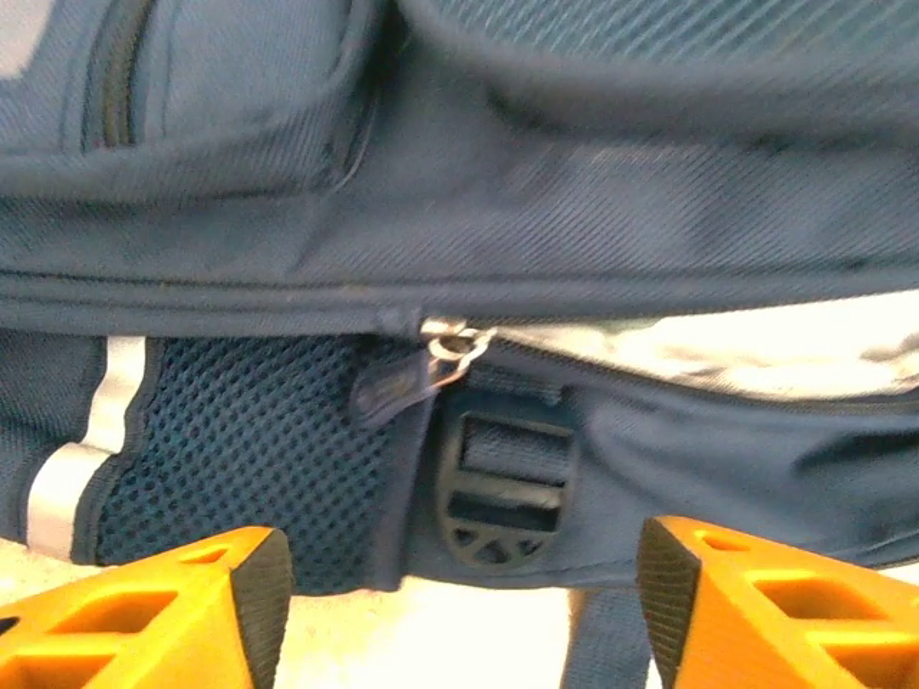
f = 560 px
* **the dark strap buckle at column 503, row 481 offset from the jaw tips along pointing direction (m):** 0.039
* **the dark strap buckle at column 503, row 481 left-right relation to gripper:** right
